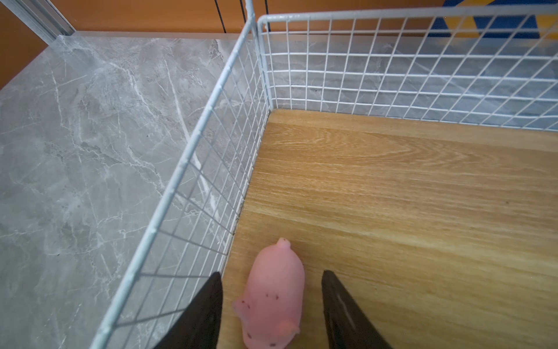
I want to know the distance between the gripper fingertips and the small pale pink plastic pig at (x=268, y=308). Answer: 1.1cm.
